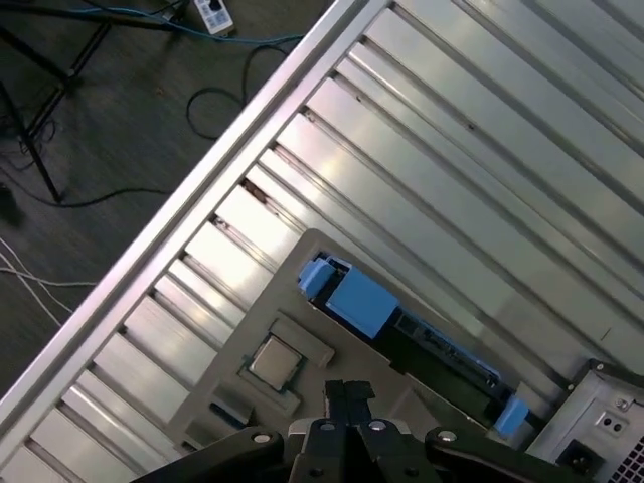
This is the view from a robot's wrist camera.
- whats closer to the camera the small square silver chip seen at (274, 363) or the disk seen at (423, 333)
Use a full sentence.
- Between the disk seen at (423, 333) and the small square silver chip seen at (274, 363), the nearer to the camera turns out to be the disk.
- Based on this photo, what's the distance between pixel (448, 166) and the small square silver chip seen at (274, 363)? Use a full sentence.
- A string stretched from pixel (448, 166) to the small square silver chip seen at (274, 363) would measure 0.219 m.
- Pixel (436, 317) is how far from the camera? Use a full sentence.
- From the lens, pixel (436, 317) is about 0.328 m away.
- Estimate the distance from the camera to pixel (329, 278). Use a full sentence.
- The camera's distance to pixel (329, 278) comes out to 0.176 m.
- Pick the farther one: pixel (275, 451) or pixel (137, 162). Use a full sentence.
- Comparing pixel (137, 162) and pixel (275, 451), the more distant object is pixel (137, 162).
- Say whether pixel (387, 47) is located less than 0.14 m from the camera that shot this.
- No
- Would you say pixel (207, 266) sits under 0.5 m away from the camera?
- Yes
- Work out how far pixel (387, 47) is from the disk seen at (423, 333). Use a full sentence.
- A string stretched from pixel (387, 47) to the disk seen at (423, 333) would measure 0.267 m.
